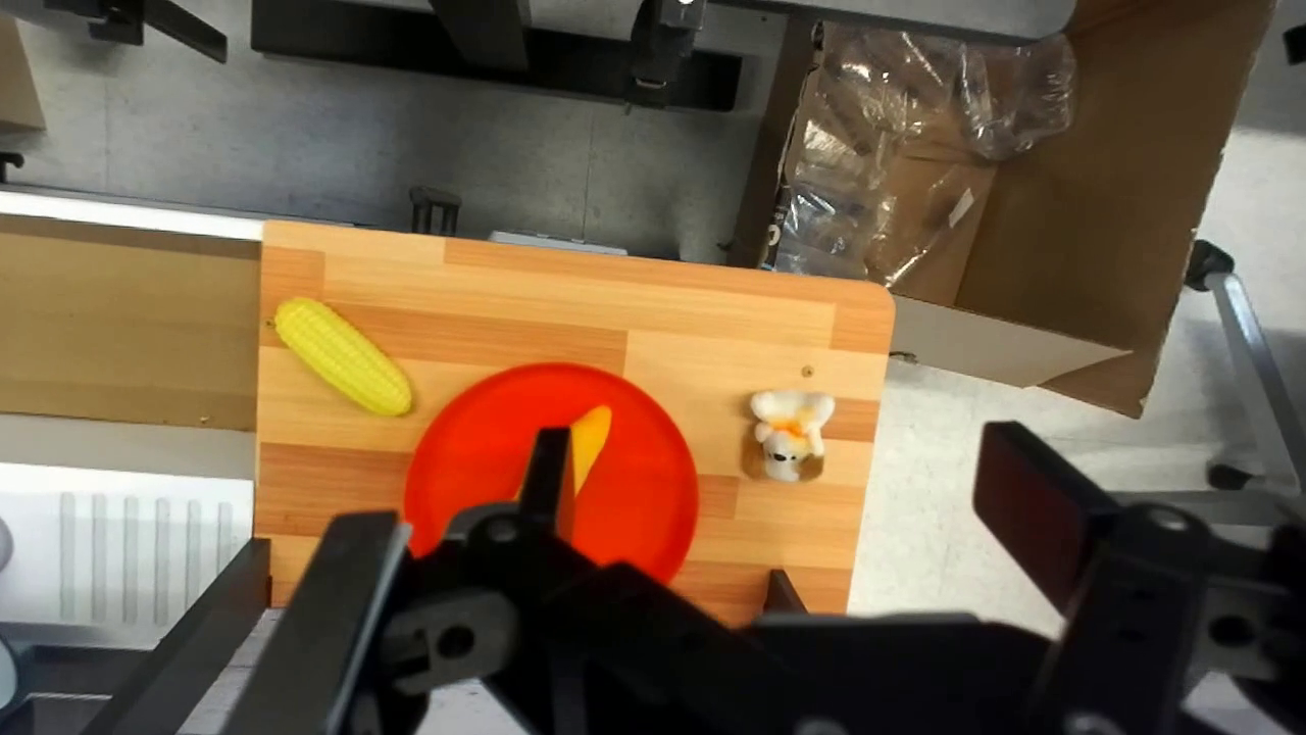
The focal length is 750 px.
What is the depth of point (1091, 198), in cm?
83.0
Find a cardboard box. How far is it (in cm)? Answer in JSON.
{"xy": [1091, 163], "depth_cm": 84.3}
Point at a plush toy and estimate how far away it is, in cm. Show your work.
Location: (794, 434)
Opposite edges: (792, 390), (792, 482)
Apparent size = 482 − 390 = 92 px
True size ≈ 5.7 cm
Distance from the camera = focal length × true size / apparent size = 750 × 5.7 / 92 = 46.5 cm
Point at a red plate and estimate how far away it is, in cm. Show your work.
Location: (643, 490)
Opposite edges: (415, 451), (698, 482)
Apparent size = √((698 − 415)² + (482 − 451)²) = 285 px
True size ≈ 17.4 cm
Distance from the camera = focal length × true size / apparent size = 750 × 17.4 / 285 = 45.8 cm
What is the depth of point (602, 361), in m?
0.471
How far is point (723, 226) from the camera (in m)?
1.020
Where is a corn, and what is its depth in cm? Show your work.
Location: (344, 355)
Opposite edges: (281, 304), (406, 413)
Apparent size = √((406 − 281)² + (413 − 304)²) = 166 px
True size ≈ 9.2 cm
Distance from the camera = focal length × true size / apparent size = 750 × 9.2 / 166 = 41.6 cm
